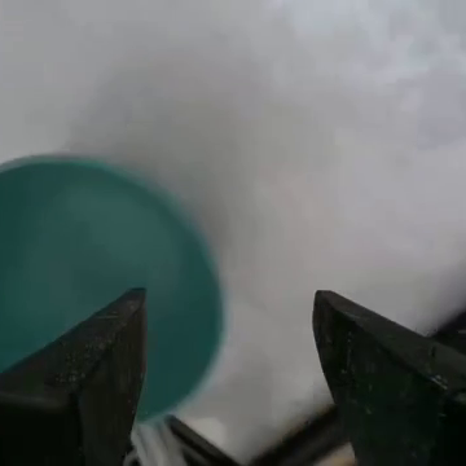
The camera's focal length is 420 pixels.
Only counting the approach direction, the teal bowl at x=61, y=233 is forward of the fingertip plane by 141 mm.
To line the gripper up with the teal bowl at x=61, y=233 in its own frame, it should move 90 mm to the left and 32 mm down.
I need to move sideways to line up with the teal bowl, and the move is 90 mm to the left.
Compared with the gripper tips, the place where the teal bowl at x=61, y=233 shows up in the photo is higher.
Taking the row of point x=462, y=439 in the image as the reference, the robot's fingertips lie above it.
